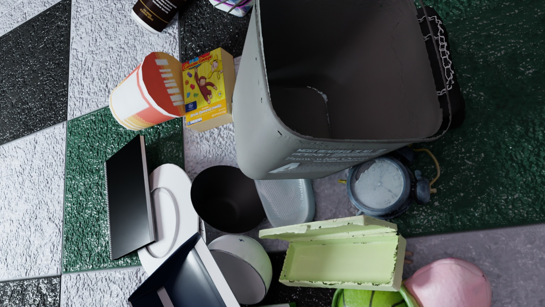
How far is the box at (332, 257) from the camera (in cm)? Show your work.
Opposite edges: (259, 237), (406, 244)
Physical span: about 18.9 cm
Span in the image = sqrt((406 - 259)^2 + (244 - 237)^2) = 147 px
Focal length: about 390 px
Depth = focal length * physical span / span in the image = 390 * 18.9 / 147 = 50.1 cm
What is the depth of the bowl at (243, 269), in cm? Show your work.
Opposite edges: (224, 234), (261, 301)
Physical span: about 11.5 cm
Span in the image = sqrt((261 - 224)^2 + (301 - 234)^2) = 77 px
Depth = focal length * physical span / span in the image = 390 * 11.5 / 77 = 58.2 cm
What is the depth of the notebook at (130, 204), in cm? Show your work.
Opposite edges: (127, 143), (133, 251)
Physical span: about 20.8 cm
Span in the image = sqrt((133 - 127)^2 + (251 - 143)^2) = 108 px
Depth = focal length * physical span / span in the image = 390 * 20.8 / 108 = 75.1 cm
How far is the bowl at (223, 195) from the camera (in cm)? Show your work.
Opposite edges: (191, 200), (260, 200)
Physical span: about 11.2 cm
Span in the image = 260 - 191 = 69 px
Depth = focal length * physical span / span in the image = 390 * 11.2 / 69 = 63.3 cm
